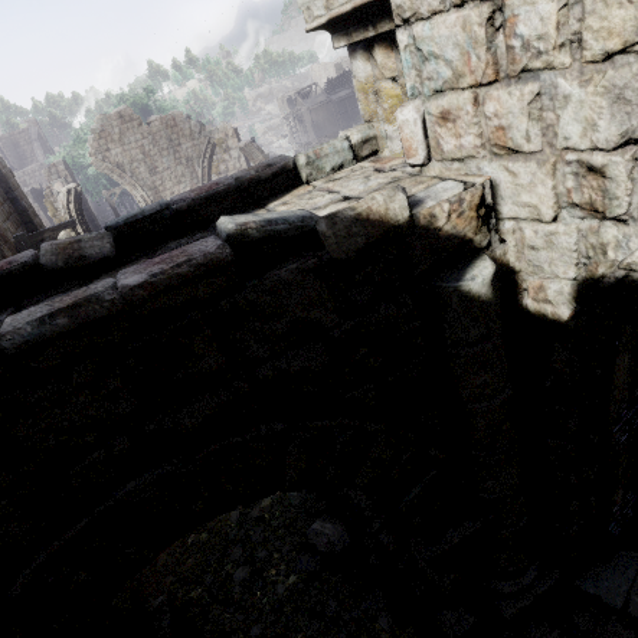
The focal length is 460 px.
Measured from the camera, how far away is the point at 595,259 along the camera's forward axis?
2.78 m

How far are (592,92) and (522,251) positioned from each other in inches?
40.5

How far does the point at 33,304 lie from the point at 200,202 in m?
1.49

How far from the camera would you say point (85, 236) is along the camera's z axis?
12.5 feet

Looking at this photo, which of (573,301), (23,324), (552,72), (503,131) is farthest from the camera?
(573,301)

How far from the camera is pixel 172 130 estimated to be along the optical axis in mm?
21868

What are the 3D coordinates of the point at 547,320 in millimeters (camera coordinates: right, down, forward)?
(1674, 11, 3248)

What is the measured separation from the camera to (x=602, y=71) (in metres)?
2.29

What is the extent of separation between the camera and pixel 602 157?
8.14ft

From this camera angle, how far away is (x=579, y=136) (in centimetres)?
251

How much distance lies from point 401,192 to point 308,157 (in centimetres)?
177

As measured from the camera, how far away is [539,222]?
2.93 metres

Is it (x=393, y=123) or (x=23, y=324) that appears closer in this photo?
(x=23, y=324)

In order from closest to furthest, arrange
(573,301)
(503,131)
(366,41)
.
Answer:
(503,131), (573,301), (366,41)

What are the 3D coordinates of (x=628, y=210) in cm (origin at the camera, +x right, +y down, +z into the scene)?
(175, -61, 251)

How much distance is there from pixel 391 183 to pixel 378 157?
1031 millimetres

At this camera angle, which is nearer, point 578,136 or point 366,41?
point 578,136

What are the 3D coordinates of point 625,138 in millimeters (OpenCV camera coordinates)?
(1608, -938, 2358)

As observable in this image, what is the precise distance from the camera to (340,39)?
13.2ft

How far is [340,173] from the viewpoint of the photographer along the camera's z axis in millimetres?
4258

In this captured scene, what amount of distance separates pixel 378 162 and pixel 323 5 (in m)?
1.24

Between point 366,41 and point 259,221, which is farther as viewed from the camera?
point 366,41

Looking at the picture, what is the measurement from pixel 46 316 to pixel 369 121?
3362 millimetres
